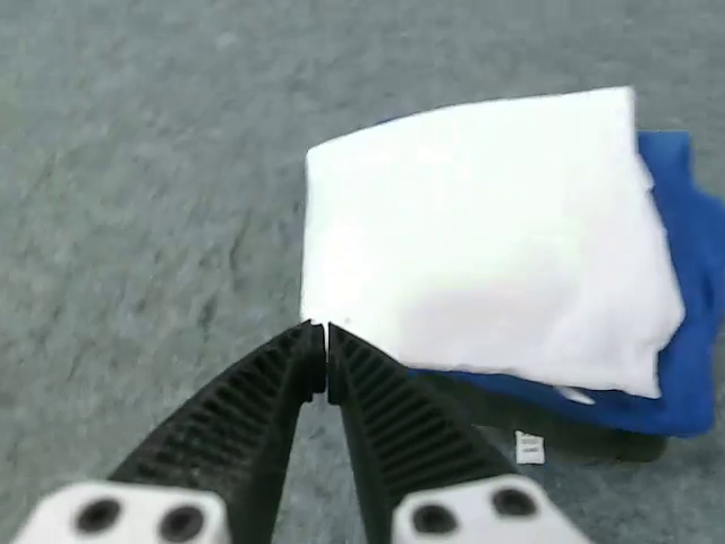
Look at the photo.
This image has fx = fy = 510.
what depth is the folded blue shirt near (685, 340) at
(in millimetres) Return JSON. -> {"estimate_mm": 224}
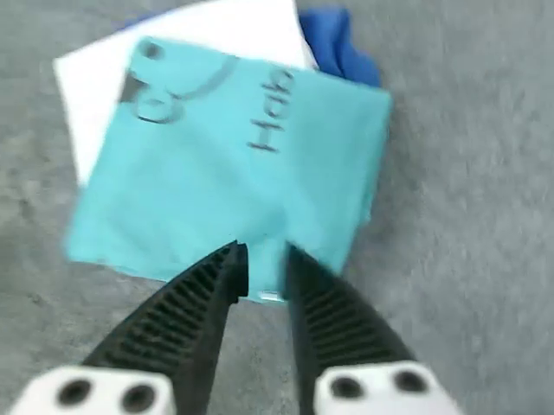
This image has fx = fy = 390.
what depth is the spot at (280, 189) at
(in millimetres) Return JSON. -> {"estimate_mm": 226}
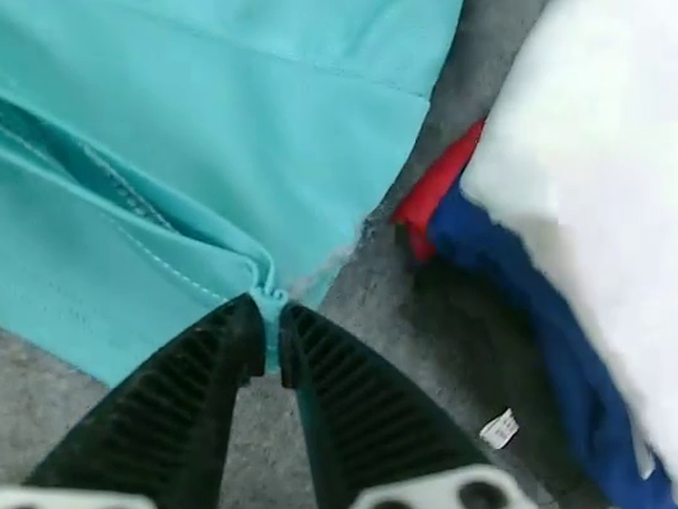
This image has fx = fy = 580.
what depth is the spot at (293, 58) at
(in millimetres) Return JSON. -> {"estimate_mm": 183}
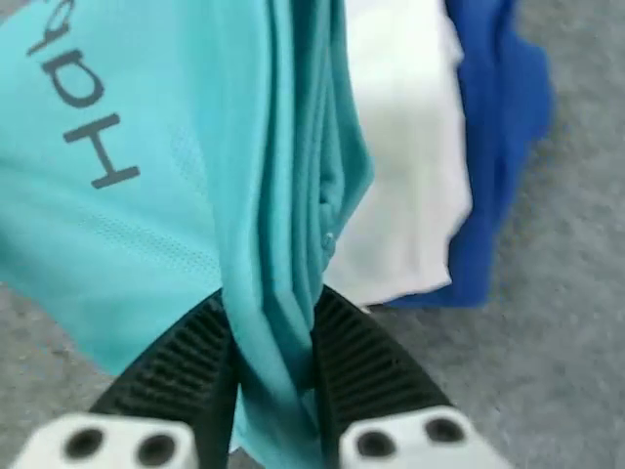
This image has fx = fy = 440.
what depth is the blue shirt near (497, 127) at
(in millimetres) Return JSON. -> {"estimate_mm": 240}
